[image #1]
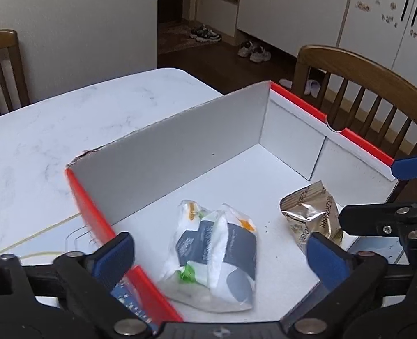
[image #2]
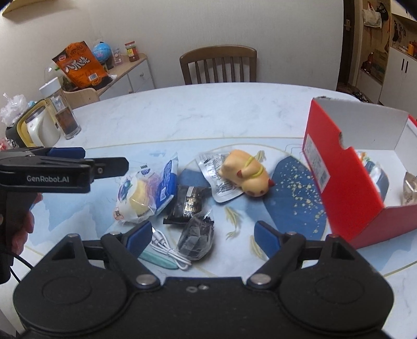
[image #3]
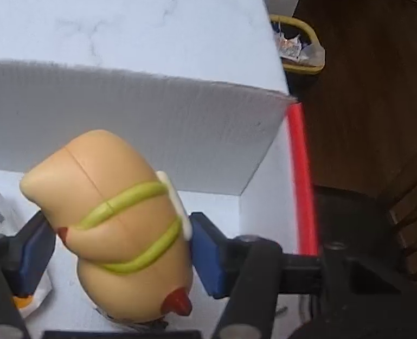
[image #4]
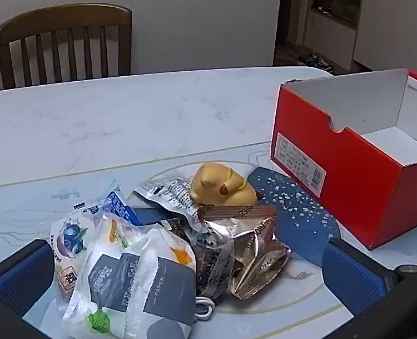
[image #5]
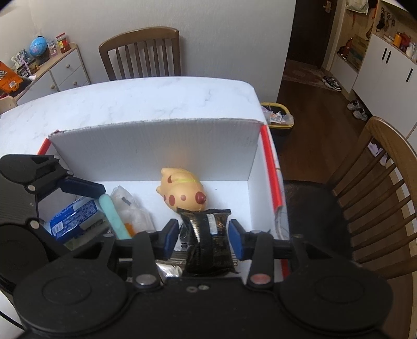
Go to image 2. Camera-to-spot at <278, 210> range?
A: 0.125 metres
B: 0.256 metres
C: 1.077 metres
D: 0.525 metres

B

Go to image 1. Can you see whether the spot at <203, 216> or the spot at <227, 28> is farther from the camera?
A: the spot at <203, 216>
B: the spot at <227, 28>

B

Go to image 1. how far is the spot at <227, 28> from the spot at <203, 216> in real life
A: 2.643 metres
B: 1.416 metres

A

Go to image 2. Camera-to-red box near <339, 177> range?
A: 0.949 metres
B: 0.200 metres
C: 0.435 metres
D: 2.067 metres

B

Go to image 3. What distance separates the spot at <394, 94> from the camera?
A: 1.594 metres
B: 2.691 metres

A

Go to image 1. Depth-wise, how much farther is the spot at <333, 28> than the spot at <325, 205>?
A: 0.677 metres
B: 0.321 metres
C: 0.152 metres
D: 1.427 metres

D

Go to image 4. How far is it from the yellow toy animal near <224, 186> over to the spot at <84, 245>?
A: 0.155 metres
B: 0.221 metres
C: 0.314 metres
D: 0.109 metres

A

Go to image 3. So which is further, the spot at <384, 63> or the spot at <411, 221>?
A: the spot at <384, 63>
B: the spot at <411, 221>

A

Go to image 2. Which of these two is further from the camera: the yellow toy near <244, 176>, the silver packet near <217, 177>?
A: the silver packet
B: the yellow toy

A

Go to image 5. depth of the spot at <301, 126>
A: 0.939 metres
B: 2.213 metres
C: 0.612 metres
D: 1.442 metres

D

